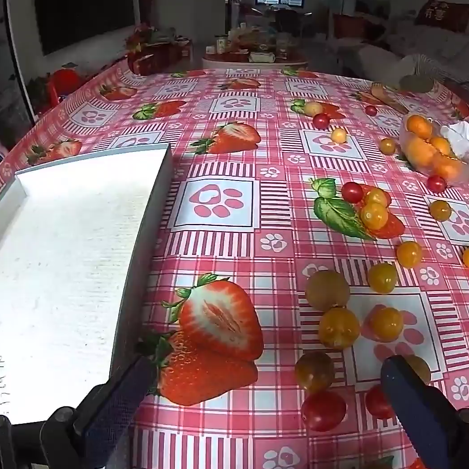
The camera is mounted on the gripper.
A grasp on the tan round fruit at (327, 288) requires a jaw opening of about 2.7 cm.
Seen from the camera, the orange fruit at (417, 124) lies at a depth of 27.5 cm.
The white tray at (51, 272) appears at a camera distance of 17.7 cm.
